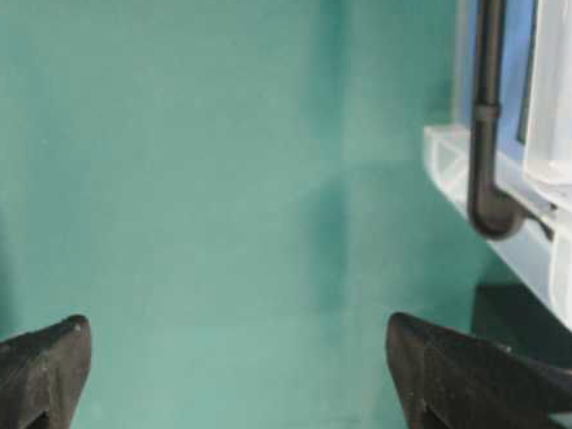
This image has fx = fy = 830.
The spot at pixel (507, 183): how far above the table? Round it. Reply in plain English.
It's 10 cm up.
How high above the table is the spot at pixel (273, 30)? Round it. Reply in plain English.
Its height is 0 cm.
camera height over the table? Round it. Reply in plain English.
The camera is at 37 cm.
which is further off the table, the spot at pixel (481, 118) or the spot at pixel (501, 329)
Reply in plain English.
The spot at pixel (481, 118) is higher.
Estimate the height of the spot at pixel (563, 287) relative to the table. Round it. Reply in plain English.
It's 15 cm up.
